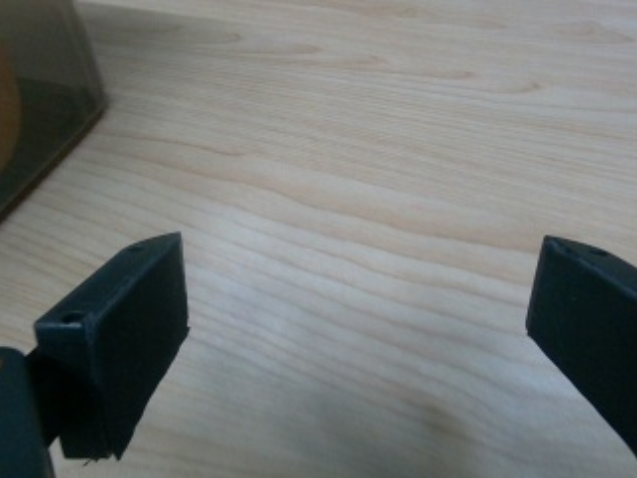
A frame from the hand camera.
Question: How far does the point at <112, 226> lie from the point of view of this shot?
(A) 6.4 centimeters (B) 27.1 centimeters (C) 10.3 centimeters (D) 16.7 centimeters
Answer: D

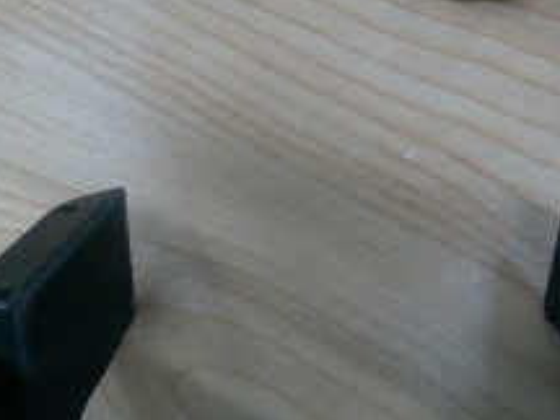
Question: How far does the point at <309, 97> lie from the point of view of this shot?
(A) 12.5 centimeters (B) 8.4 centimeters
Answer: A

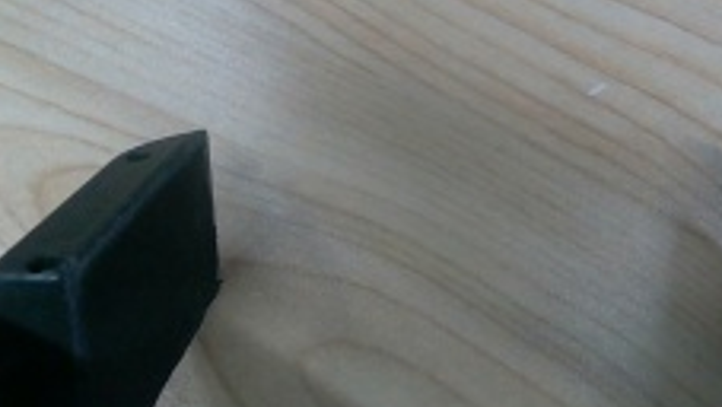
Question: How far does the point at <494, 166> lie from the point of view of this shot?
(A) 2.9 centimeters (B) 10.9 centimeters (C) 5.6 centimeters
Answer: B

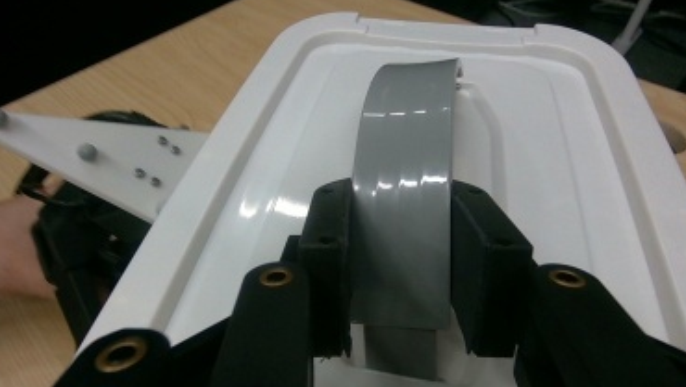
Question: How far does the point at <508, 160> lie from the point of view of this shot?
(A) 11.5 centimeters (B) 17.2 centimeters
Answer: B

